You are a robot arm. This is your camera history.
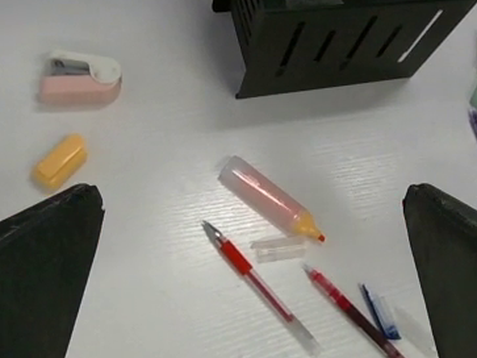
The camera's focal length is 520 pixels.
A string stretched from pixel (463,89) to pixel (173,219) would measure 33 cm.
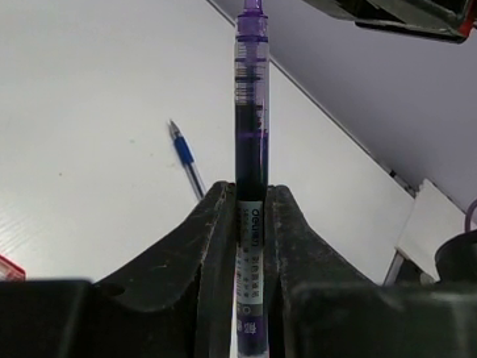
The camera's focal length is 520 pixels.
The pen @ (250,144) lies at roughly 14 cm from the camera.
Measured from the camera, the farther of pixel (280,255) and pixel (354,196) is pixel (354,196).
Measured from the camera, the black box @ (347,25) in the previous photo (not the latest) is 39 cm away.
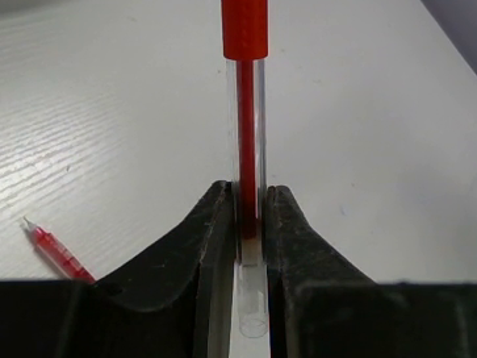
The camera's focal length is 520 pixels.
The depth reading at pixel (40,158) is 29 cm.
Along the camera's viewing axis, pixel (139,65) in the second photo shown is 55 cm out.
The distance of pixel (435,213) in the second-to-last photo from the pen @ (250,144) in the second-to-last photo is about 63 cm.
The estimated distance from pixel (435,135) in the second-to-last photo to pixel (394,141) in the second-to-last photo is 6 cm.
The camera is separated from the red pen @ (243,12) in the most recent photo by 11 cm.
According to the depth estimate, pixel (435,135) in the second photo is 72 cm from the camera.
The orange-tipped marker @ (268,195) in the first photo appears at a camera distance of 43 cm.
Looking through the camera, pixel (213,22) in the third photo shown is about 41 cm away.
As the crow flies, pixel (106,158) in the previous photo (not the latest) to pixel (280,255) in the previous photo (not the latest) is 38 cm.
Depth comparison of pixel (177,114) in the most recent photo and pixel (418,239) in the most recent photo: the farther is pixel (418,239) in the most recent photo.
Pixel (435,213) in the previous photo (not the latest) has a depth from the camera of 71 cm.
